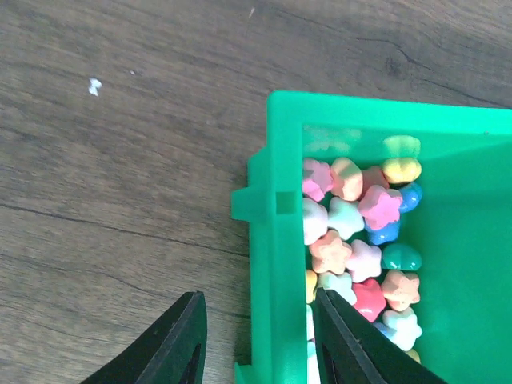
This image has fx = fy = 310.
how to center the jaws on the small white scrap located at (97,84)? left or right, up or down, how much

82 mm left, 56 mm up

Fingertips to the green plastic bin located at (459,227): how far?

120 mm

